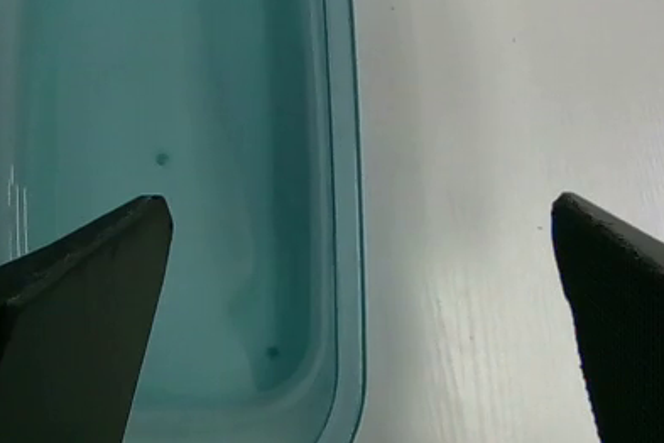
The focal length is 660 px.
how far till the fingertips are even with the teal bin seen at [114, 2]
I need it in inches. Number only. Answer: 9.5
How far apart sideways are the gripper tips and the teal bin, and in what direction in inches? Answer: left: 6.0
